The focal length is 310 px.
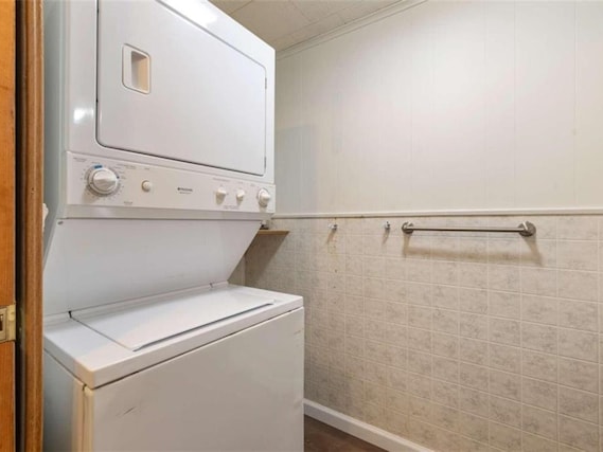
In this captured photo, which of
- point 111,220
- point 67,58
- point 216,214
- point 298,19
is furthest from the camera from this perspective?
point 298,19

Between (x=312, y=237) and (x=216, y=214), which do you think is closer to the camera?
(x=216, y=214)

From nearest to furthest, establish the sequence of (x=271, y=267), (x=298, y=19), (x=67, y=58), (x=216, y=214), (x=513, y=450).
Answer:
(x=67, y=58) < (x=216, y=214) < (x=513, y=450) < (x=298, y=19) < (x=271, y=267)

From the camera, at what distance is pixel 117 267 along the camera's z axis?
1030 mm

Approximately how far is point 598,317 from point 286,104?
6.63 feet

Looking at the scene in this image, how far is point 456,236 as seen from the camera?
63.2 inches

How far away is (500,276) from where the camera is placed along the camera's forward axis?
4.91 ft

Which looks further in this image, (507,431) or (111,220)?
(507,431)

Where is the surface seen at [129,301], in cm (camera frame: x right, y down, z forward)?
(-63, 27, 113)

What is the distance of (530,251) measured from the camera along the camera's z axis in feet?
4.70

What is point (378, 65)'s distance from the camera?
1.84 meters

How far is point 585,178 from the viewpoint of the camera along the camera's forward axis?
1319 mm

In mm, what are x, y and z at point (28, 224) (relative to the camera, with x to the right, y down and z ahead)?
(-502, -2, 564)

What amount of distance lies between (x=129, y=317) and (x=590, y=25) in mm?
2079

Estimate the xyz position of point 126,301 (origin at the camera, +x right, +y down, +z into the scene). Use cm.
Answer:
(-63, 27, 112)

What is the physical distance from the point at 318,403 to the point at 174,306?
55.5 inches

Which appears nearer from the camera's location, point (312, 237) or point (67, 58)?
point (67, 58)

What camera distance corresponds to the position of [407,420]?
1.75m

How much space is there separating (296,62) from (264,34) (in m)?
0.28

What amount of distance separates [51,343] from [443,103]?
1.87 meters

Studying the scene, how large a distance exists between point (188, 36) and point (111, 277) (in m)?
0.86

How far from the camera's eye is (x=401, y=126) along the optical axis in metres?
1.77

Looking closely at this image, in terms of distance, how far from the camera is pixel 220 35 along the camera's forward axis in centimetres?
118
